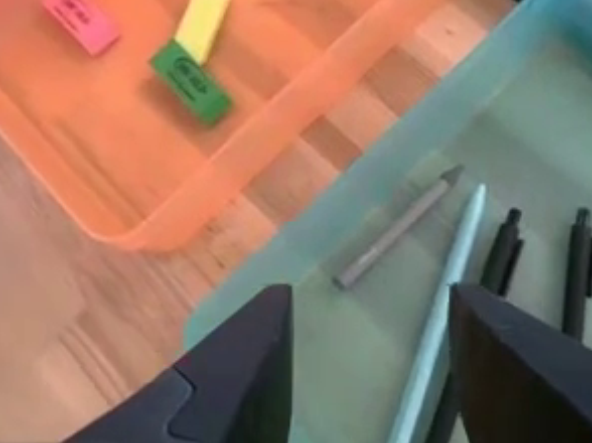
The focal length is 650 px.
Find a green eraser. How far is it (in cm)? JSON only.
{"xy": [186, 77], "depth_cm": 35.3}
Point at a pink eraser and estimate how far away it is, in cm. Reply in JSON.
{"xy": [87, 23], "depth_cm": 37.4}
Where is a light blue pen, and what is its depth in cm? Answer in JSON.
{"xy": [427, 377], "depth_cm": 30.7}
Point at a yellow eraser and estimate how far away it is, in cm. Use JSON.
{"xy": [208, 5], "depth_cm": 37.2}
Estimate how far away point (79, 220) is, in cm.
27.3
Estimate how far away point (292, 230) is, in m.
0.279
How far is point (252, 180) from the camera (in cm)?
34.8
